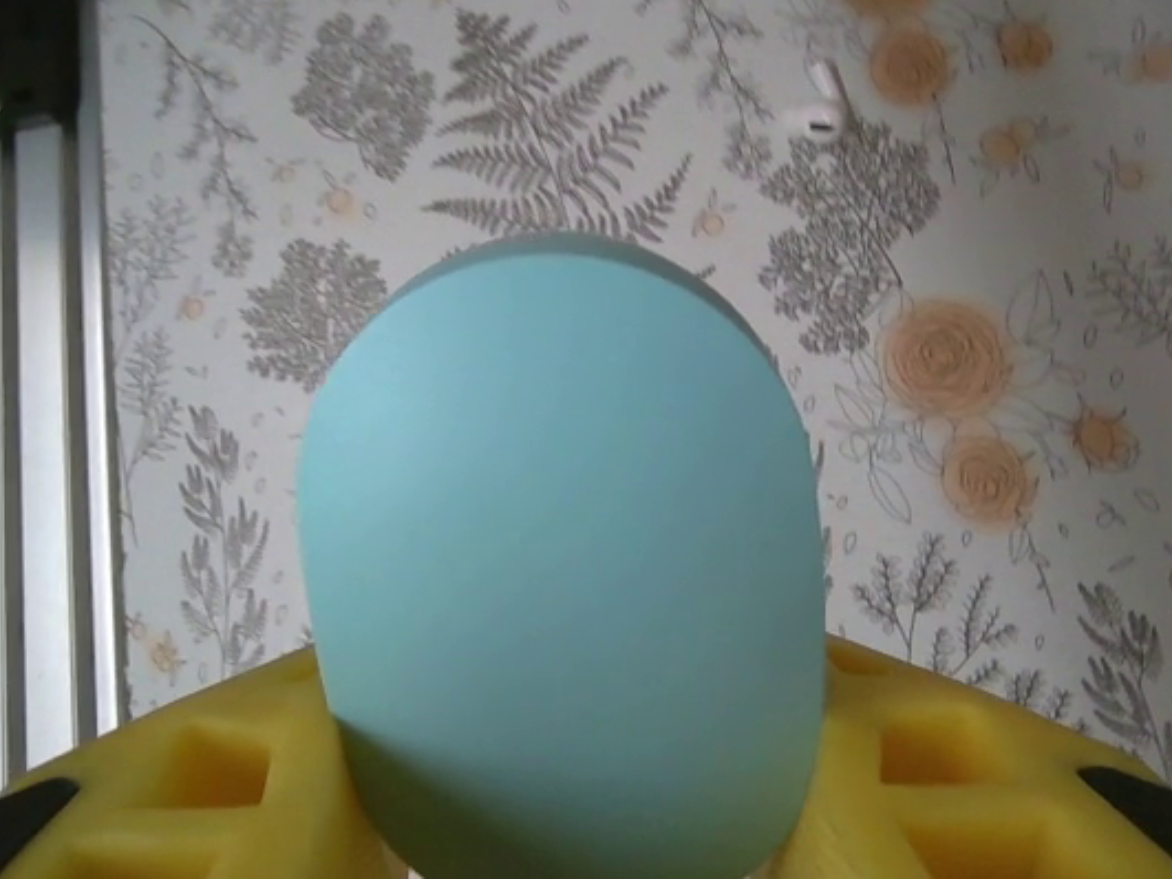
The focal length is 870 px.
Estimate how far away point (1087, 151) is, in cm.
29.4
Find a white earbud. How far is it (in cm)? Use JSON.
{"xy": [817, 122], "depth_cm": 30.5}
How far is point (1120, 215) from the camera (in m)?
0.29
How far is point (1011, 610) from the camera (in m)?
0.27
